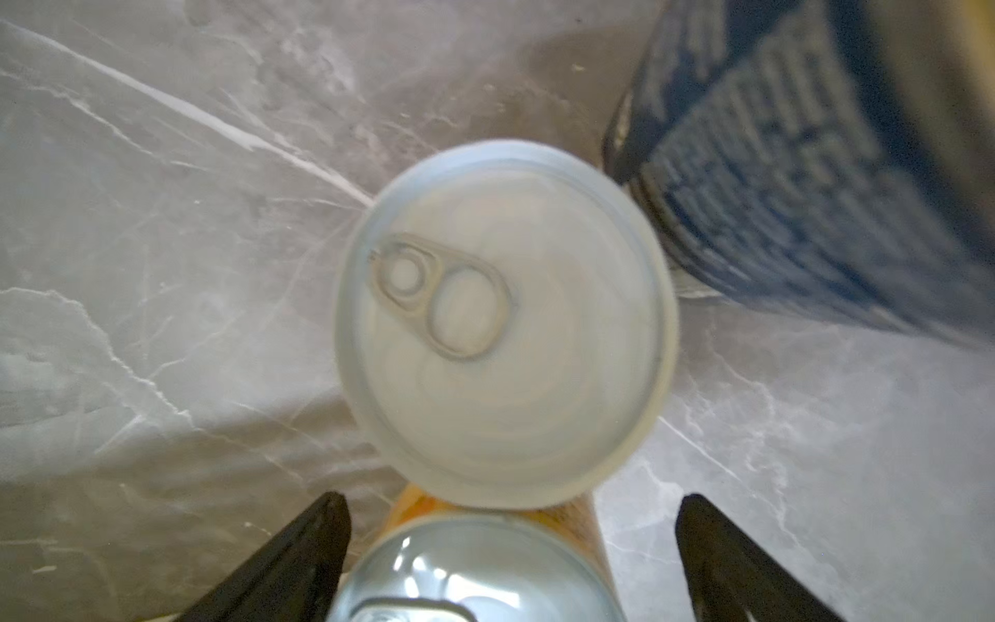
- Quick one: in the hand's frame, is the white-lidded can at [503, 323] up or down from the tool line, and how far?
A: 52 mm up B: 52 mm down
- A: 52 mm up
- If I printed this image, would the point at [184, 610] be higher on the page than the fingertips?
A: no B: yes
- A: no
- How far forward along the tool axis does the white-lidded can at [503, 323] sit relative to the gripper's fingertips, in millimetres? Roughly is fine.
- 5 mm
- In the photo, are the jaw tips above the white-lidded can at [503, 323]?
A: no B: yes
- A: no
